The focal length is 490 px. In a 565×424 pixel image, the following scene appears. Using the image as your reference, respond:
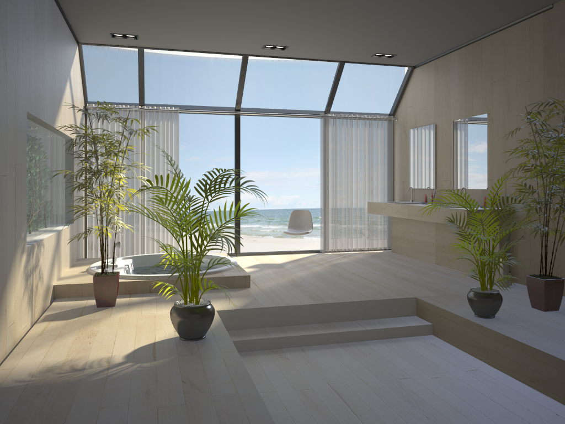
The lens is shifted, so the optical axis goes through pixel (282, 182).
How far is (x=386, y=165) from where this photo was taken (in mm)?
7588

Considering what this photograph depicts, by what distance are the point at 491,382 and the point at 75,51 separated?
5.36m

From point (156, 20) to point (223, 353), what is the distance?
359 centimetres

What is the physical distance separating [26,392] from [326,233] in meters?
5.29

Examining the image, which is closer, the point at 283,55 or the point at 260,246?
the point at 283,55

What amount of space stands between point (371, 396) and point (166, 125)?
15.7 feet

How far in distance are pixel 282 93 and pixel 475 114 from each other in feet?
40.3

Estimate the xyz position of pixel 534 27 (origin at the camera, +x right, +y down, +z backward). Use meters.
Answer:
(2.52, -1.55, -4.89)

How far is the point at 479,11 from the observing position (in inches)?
192

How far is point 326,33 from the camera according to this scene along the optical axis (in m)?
5.56

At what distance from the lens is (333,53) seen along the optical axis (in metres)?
6.40

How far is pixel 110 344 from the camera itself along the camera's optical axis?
125 inches

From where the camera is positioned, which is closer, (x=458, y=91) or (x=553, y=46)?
(x=553, y=46)

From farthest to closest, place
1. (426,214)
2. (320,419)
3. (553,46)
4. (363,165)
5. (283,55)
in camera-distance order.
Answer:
(363,165) > (283,55) > (426,214) > (553,46) > (320,419)

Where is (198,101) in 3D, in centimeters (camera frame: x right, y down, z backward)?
(-295, -283, -1713)

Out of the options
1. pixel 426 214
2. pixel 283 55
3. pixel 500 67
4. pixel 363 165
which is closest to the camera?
pixel 500 67

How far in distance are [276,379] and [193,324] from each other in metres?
0.67

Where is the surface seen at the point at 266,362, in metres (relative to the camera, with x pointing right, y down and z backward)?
(-0.11, 1.31, -3.56)

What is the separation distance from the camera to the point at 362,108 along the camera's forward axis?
1760cm

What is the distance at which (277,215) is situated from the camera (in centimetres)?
1757

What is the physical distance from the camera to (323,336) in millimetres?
3960

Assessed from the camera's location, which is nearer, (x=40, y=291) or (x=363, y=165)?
(x=40, y=291)

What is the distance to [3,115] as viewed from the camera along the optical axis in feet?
9.61
